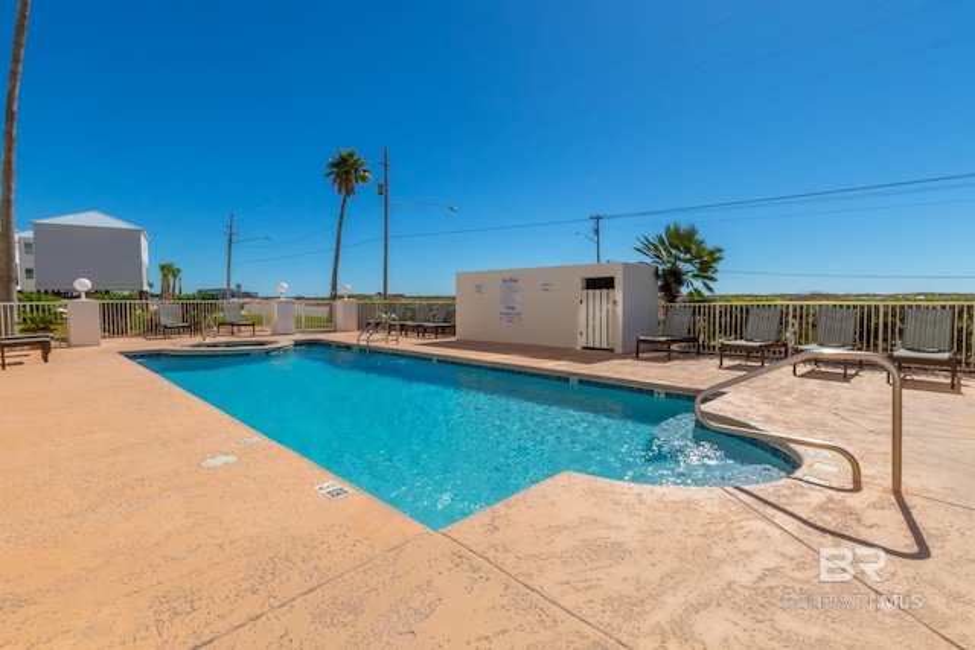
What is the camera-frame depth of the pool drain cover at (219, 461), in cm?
318.2
